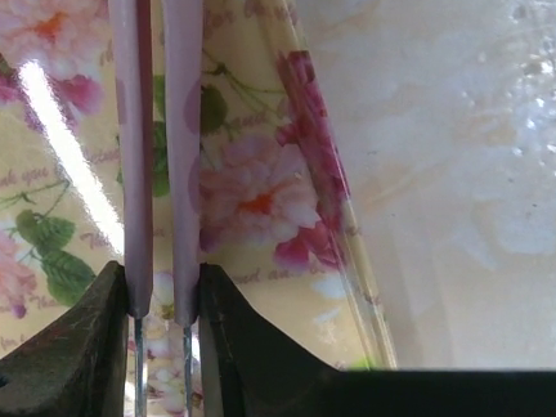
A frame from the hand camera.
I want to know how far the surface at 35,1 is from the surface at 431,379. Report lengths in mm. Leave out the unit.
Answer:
118
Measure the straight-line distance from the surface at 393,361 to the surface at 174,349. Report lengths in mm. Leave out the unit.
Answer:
64
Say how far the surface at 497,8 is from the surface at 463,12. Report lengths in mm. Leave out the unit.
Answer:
6
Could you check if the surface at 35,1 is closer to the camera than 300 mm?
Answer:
yes
